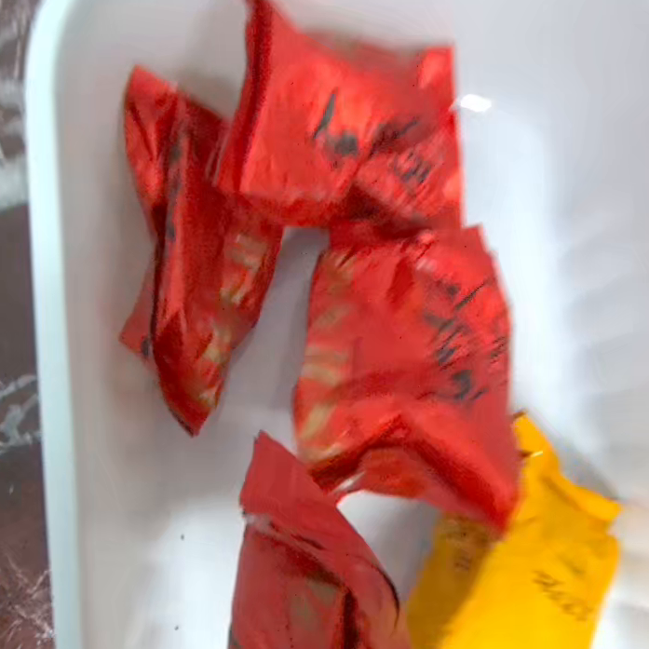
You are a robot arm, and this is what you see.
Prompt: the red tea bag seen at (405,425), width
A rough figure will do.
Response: It's about 5 centimetres across.

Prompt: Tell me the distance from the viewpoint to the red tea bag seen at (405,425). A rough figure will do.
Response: 14 centimetres, roughly.

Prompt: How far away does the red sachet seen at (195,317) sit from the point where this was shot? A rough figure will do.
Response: Looks like 15 centimetres.

